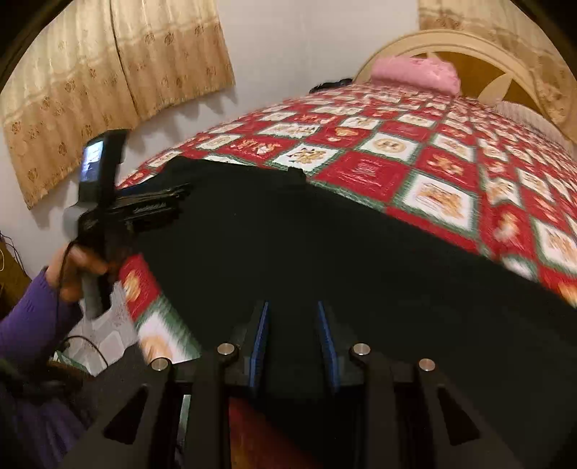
Given point [233, 65] and point [275, 249], the farther one from the lens is point [233, 65].
The photo places point [153, 213] at a depth of 20.9 centimeters.
Measured in 3D, the distance from point [189, 163] to point [294, 220] is 24.6 centimeters.
Along the camera's viewing axis, point [122, 254] is 20.1 centimeters out.
Point [275, 249] and point [233, 65] are 171.1 centimeters apart.
